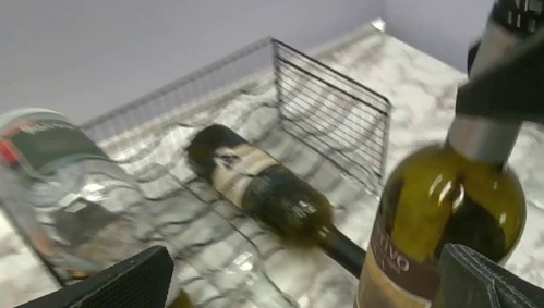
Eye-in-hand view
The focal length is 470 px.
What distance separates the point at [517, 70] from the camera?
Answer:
It's about 6.3 inches away.
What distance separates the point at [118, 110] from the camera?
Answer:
It's about 28.1 inches away.
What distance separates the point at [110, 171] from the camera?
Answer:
It's about 16.0 inches away.
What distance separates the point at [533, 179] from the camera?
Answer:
It's about 24.3 inches away.
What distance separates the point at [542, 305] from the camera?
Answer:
It's about 3.3 inches away.
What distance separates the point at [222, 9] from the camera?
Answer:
It's about 29.6 inches away.
